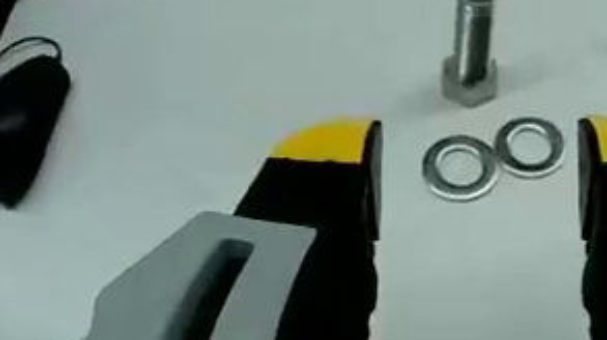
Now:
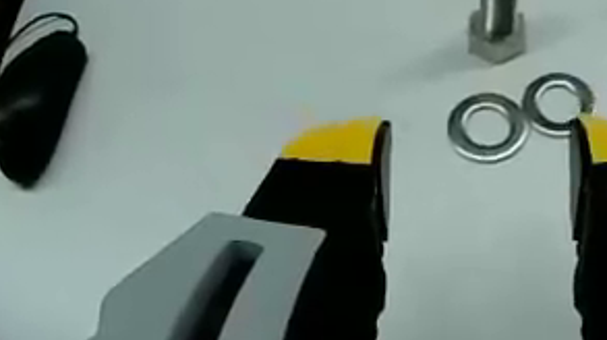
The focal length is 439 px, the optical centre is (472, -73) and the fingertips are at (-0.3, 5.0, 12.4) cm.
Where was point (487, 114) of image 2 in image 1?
[460, 155]
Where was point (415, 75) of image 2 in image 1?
[391, 115]
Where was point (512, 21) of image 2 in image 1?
[485, 67]
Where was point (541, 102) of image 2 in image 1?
[512, 145]
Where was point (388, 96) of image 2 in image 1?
[372, 113]
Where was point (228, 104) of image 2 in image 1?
[208, 133]
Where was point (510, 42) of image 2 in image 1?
[483, 87]
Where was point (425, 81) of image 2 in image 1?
[402, 119]
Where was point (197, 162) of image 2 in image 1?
[176, 185]
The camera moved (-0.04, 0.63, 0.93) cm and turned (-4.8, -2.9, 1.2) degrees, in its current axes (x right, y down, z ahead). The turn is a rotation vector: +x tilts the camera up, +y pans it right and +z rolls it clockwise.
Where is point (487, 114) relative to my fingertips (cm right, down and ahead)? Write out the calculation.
Match in image 1: (460, 155)
Lens distortion: too large to triangulate
Depth ≈ 19.4 cm
Right of the camera ≈ 0.7 cm
Down from the camera ≈ 8.8 cm
From the fingertips = (right, down, depth) - fingertips = (0.7, 8.8, 19.4) - (-0.3, 5.0, 12.4) = (1.0, 3.8, 7.0) cm
Between the fingers? no
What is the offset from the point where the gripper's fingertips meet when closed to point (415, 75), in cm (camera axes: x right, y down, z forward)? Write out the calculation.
Match in image 1: (391, 115)
Lens distortion: too large to triangulate
Depth ≈ 21.2 cm
Right of the camera ≈ -2.9 cm
Down from the camera ≈ 7.5 cm
From the fingertips = (right, down, depth) - fingertips = (-2.9, 7.5, 21.2) - (-0.3, 5.0, 12.4) = (-2.6, 2.5, 8.8) cm
Between the fingers? no
